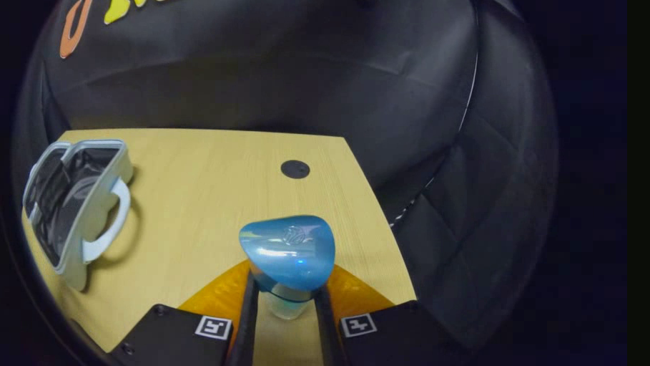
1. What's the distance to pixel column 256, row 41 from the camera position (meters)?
about 0.420m
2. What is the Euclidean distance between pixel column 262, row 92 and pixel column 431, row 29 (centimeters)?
about 50.4cm
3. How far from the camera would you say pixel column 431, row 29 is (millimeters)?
about 460mm
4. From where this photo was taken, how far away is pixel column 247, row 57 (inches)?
about 17.3in
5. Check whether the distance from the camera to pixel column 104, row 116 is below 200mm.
no
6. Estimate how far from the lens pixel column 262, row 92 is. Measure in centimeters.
about 50.7cm
